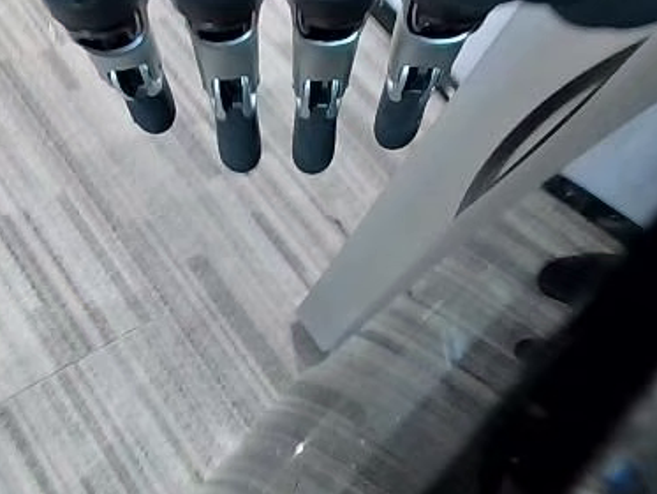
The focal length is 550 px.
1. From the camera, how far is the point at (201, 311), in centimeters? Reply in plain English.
The point at (201, 311) has a depth from the camera of 66.2 centimeters.
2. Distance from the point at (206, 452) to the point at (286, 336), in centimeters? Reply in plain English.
The distance of the point at (286, 336) from the point at (206, 452) is about 17.2 centimeters.
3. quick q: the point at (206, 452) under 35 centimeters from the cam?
No
